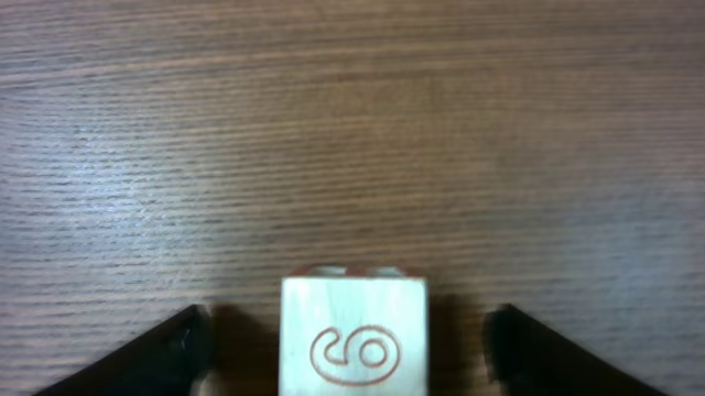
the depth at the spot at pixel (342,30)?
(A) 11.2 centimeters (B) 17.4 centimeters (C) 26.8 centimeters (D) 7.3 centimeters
A
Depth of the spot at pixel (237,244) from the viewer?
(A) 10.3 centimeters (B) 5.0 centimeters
A
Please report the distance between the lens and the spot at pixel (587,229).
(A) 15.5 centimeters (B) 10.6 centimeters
B
